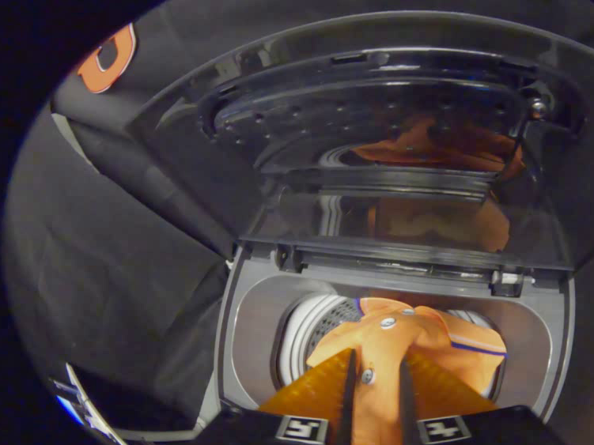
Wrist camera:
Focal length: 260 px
What is the depth value of the spot at (592, 314)?
Answer:
~8.6cm
Is it more than 9cm from the camera to the spot at (285, 179)? (yes/no)
Answer:
yes
Estimate how far from the lens the spot at (389, 107) is.
Answer:
~9.7cm
What's the camera depth reading for the spot at (285, 279)?
Answer:
~27.7cm
Looking at this photo, would you say the spot at (406, 179) is nearer to the camera than the spot at (262, 172)? (yes/no)
Answer:
yes
